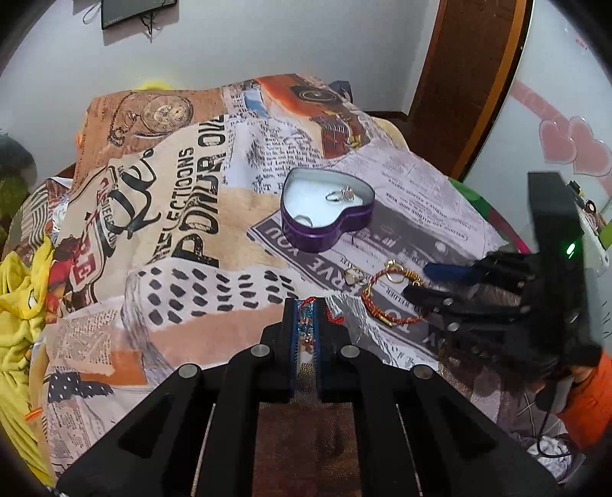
Measured in 3D, the distance from the point at x=264, y=206 to the point at x=456, y=135 is 77.5in.
From the lens, the point at x=266, y=197 is about 10.8in away.
The range from the camera to the point at x=332, y=176 is 10.5in.
The bed at pixel x=184, y=214 is at a depth of 8.1in.
Along the camera's viewing axis, the point at x=456, y=135 is 58.5in out.
